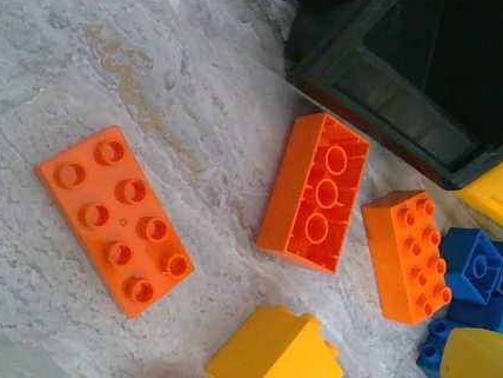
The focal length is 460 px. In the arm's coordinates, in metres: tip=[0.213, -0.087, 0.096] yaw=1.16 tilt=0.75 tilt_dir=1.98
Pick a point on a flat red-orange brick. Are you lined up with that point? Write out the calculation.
Flat red-orange brick: pixel (118, 218)
Spot straight below the gripper: (84, 293)
Gap right in the picture ≈ 0.008 m
Gap up in the picture ≈ 0.026 m
Picture right, in the arm's axes = (cos(yaw), sin(yaw)) = (cos(1.16), sin(1.16)) = (0.399, 0.917)
Picture up, in the arm's axes = (-sin(yaw), cos(yaw)) = (-0.917, 0.399)
Move = gap right × picture right + gap up × picture up = 0.008 × (0.399, 0.917) + 0.026 × (-0.917, 0.399) = (-0.021, 0.018) m
New position = tip + move = (0.213, -0.087) + (-0.021, 0.018) = (0.192, -0.069) m
Distance to move = √((-0.021)² + 0.018²) = 0.028 m
Lined up (within 0.02 m)? 0.028 ≥ 0.02, so no
